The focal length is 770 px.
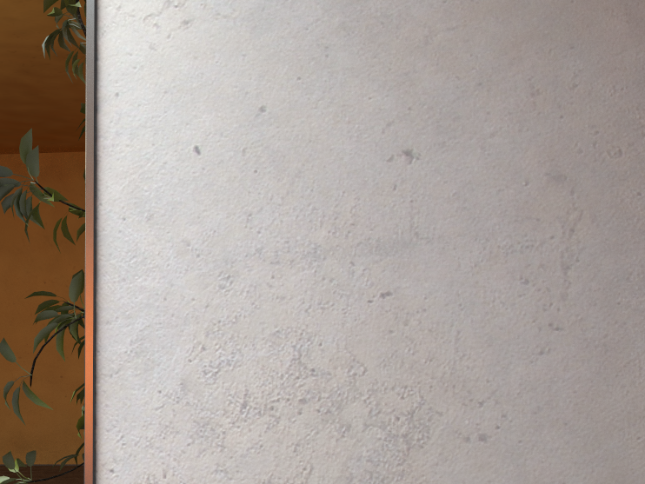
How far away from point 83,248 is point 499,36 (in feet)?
20.9

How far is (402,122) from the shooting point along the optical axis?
1.57m

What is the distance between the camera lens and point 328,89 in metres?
1.58

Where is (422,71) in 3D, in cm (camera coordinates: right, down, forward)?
(20, -34, 158)

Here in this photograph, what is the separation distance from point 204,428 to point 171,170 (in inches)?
20.8

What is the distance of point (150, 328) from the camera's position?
1.55m

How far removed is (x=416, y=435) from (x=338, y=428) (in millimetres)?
153

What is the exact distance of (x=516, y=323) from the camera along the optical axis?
1529 mm

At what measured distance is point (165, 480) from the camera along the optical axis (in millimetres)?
1521

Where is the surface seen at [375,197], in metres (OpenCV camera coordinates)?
(0.11, -0.09, 1.56)

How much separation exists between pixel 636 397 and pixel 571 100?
1.95 ft

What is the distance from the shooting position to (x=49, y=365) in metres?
7.26

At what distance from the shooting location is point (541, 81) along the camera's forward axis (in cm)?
157

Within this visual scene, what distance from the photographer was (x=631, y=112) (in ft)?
5.11

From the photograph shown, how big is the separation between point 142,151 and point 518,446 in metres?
0.95

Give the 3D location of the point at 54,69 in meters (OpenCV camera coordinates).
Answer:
(-1.73, -1.12, 4.92)

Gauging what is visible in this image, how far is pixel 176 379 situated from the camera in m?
1.54

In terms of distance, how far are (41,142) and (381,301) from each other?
6.15m
